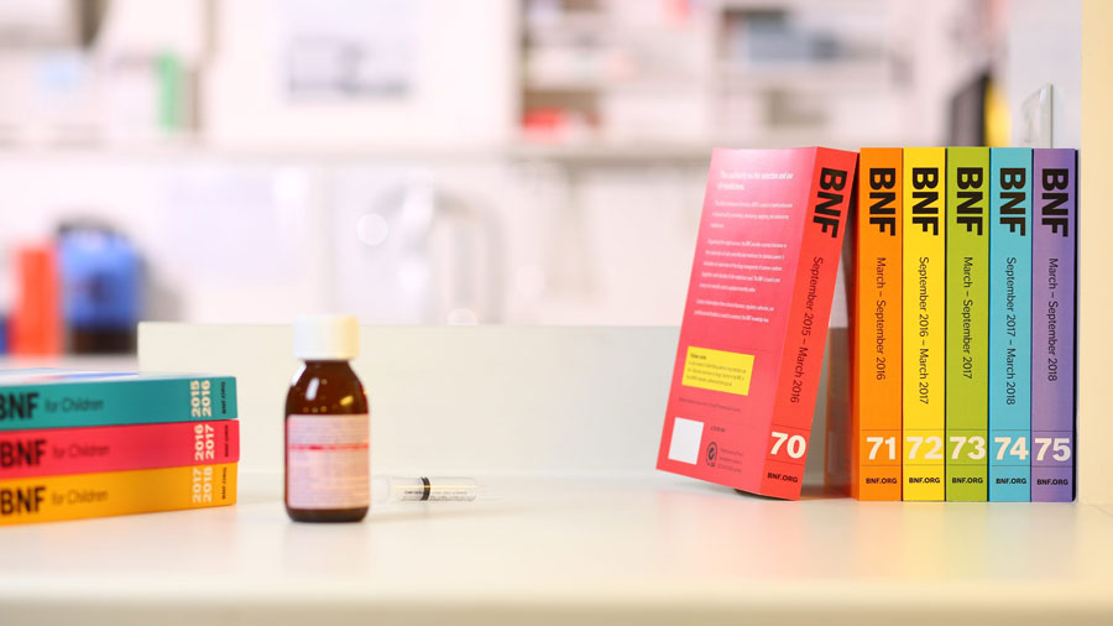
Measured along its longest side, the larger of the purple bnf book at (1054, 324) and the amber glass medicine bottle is the purple bnf book.
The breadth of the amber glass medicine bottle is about 4.4 cm.
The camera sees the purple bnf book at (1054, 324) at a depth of 99.6 cm.
